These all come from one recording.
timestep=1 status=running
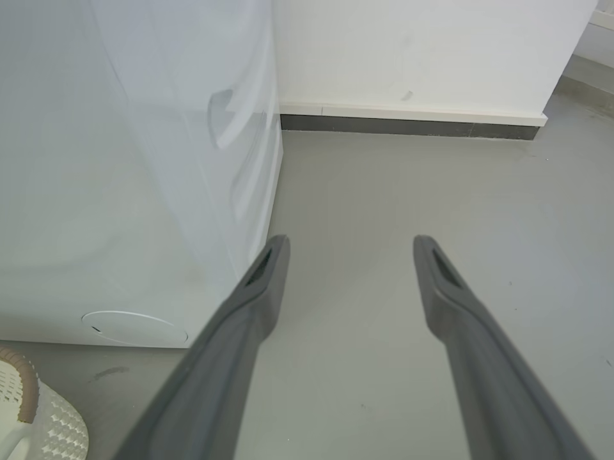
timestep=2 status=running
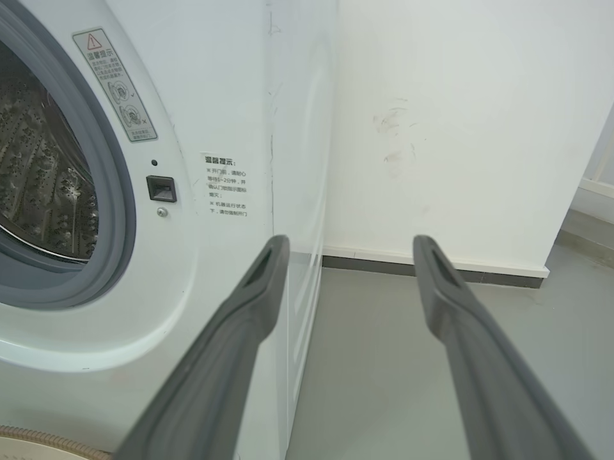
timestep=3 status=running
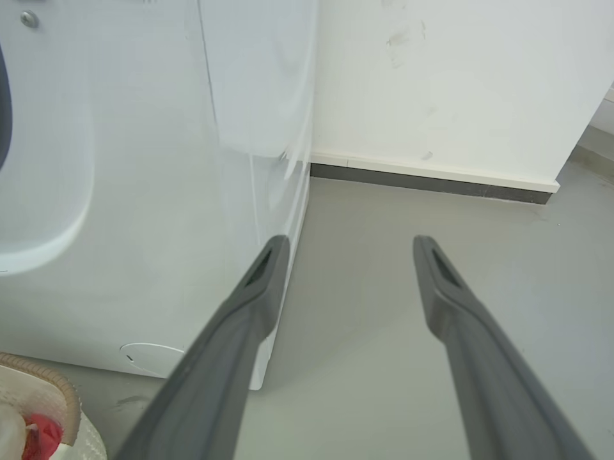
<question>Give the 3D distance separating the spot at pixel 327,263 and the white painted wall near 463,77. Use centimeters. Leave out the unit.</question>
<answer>52.7</answer>
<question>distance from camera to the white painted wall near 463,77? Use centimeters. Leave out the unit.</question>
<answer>67.5</answer>
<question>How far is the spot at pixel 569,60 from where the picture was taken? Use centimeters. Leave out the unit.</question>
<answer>61.2</answer>
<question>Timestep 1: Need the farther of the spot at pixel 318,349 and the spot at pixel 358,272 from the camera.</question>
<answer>spot at pixel 358,272</answer>
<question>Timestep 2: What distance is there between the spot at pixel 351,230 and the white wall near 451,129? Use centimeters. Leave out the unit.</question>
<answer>39.4</answer>
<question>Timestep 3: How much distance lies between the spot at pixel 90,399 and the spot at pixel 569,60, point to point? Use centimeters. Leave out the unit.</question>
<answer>108.4</answer>
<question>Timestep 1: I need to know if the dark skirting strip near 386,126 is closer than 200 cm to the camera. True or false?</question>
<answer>true</answer>
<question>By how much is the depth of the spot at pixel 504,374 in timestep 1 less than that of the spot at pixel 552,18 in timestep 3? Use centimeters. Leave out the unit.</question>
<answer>51.3</answer>
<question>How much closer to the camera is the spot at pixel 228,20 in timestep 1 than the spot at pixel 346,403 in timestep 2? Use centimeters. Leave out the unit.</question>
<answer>25.3</answer>
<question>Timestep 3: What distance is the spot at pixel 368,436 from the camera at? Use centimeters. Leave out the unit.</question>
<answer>43.0</answer>
